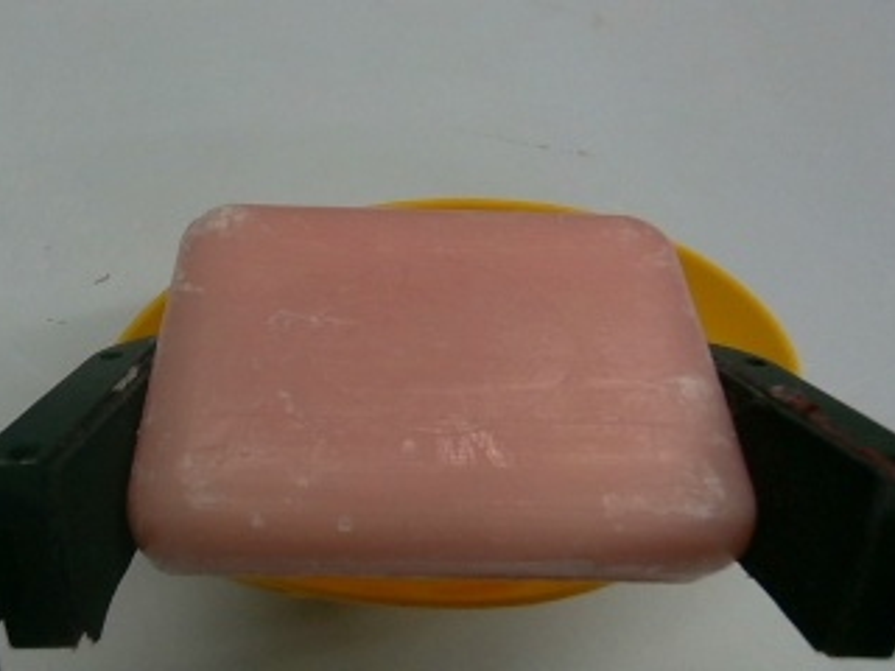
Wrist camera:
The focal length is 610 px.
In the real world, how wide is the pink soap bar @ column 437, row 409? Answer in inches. Roughly 2 inches.
